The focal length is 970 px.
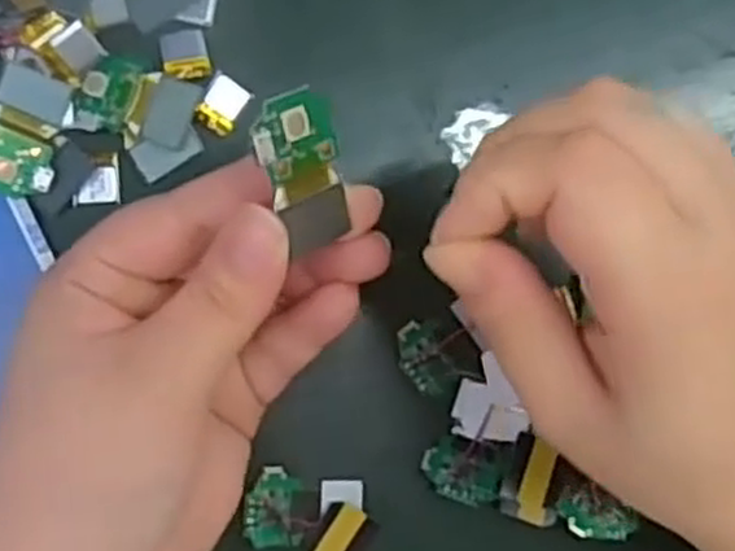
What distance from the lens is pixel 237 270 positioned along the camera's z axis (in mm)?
230

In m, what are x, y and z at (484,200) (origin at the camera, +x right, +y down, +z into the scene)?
(0.026, -0.017, 0.218)

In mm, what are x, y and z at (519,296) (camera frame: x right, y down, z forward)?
(36, 5, 230)

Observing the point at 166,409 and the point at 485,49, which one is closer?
the point at 166,409

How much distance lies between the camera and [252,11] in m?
0.319

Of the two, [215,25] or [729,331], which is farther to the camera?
[215,25]

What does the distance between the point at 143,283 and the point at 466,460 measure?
0.422ft

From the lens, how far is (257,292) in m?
0.231

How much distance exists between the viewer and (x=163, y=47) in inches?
12.12

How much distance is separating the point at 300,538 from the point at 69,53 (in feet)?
0.556

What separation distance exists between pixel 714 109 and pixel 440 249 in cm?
16.3

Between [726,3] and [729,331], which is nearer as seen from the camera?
[729,331]

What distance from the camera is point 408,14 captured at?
327 mm

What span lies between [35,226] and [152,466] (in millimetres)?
109

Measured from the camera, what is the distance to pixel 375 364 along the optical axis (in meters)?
0.321

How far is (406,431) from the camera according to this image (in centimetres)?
32.3

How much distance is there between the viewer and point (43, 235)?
30.1 cm

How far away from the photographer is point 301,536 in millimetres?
316

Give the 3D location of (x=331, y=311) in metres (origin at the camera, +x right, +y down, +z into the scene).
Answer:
(-0.010, 0.010, 0.262)

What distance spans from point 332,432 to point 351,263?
3.42 inches

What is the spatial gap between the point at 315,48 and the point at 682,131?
139mm
